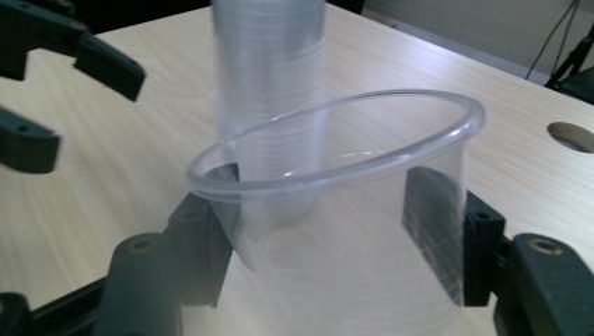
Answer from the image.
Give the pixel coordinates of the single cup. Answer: (336, 203)
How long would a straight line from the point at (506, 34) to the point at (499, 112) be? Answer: 1376 millimeters
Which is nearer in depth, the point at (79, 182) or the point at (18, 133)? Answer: The point at (18, 133)
